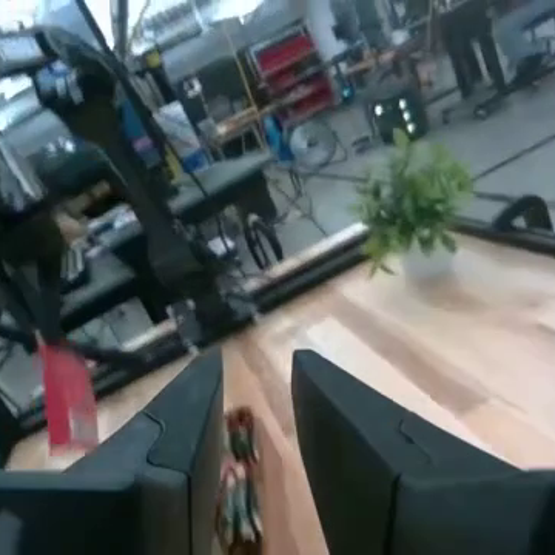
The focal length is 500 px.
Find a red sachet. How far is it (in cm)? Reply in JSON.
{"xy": [70, 393], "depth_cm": 31.3}
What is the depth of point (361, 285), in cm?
70.6
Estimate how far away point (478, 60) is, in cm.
421.8
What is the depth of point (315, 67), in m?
4.561
